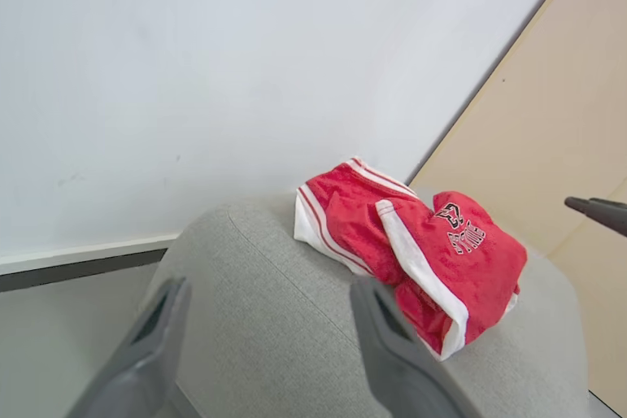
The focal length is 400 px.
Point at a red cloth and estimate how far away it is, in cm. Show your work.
Position in the image: (440, 252)
Opposite edges: (329, 172), (500, 318)
Size in pixels = √((500 - 329)² + (318 - 172)²) = 225 px
Actual size ≈ 24.9 cm
Depth = focal length · actual size / size in pixels = 400 · 24.9 / 225 = 44.3 cm
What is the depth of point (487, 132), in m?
1.425
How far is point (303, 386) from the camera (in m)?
0.410
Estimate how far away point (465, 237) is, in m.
0.420
